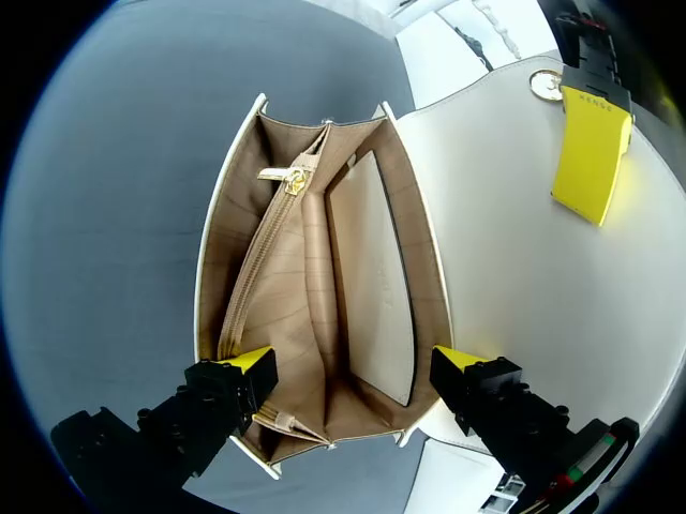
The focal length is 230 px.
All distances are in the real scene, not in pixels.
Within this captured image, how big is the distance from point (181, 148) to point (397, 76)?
406mm

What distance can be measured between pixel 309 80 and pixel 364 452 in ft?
1.603

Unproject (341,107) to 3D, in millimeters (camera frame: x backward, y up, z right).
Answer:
(-239, 203, -17)

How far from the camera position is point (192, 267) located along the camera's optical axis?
143 millimetres

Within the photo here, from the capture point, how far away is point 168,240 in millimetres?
131

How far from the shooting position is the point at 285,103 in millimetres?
193

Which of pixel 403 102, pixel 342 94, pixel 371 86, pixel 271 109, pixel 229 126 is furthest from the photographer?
pixel 403 102

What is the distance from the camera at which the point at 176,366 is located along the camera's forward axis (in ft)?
0.409

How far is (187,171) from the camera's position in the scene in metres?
0.139

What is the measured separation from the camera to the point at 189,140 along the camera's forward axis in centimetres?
13.6

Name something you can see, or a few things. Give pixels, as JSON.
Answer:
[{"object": "flat white divider", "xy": [370, 278]}, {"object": "zipped pocket", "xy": [268, 274]}]

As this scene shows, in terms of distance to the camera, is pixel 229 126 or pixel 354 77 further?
pixel 354 77

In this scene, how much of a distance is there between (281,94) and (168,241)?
0.192m

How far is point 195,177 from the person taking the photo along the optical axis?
0.144m

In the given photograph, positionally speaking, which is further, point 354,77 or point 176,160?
point 354,77

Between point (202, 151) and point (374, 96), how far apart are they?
265 millimetres

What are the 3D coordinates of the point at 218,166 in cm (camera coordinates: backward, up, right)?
(-15.5, 8.5, -11.7)

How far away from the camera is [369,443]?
23.3cm
